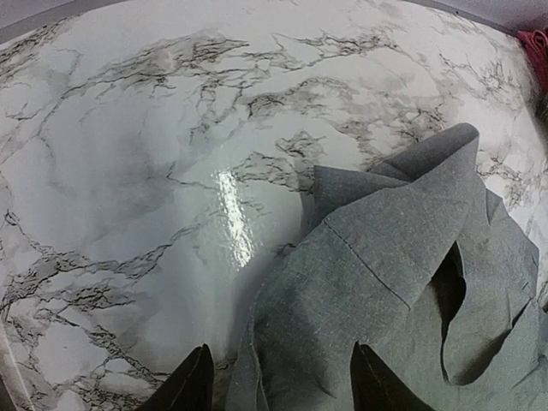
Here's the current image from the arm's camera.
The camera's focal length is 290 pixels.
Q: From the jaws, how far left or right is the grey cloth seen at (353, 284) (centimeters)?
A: It comes to 3.4 centimeters to the right.
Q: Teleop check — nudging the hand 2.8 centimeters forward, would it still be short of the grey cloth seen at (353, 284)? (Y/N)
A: Y
